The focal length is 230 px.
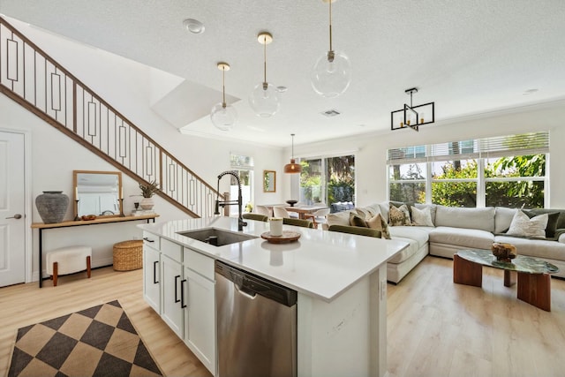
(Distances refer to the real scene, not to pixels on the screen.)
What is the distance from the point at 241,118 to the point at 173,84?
4.32ft

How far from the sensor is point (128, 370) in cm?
162

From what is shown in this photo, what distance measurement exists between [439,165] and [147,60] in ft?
18.1

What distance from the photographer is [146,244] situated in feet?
7.34

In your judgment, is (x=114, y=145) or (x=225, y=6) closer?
(x=225, y=6)

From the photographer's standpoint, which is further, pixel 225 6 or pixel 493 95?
pixel 493 95

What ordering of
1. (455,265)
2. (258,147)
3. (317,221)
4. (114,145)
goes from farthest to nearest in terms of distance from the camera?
(258,147), (317,221), (114,145), (455,265)

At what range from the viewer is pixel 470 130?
15.0 ft

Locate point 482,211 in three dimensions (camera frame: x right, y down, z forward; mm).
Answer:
(3636, 417, 4227)

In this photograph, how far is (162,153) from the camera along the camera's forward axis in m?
5.04

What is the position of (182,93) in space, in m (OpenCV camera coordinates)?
(-1.64, -1.56, 3.80)

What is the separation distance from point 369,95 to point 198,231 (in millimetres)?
3019

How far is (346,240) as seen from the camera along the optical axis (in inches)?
68.4

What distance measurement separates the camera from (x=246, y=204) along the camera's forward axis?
23.0 ft

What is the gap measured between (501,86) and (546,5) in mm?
1791

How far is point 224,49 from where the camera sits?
7.46 ft

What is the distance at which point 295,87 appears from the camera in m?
3.18

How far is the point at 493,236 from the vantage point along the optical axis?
12.2ft

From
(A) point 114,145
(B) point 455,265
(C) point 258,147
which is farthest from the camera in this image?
(C) point 258,147

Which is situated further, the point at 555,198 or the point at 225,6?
the point at 555,198

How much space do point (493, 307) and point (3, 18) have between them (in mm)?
7375

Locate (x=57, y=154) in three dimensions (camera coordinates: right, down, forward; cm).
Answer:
(-327, -50, 338)

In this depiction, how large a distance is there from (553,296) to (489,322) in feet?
4.13
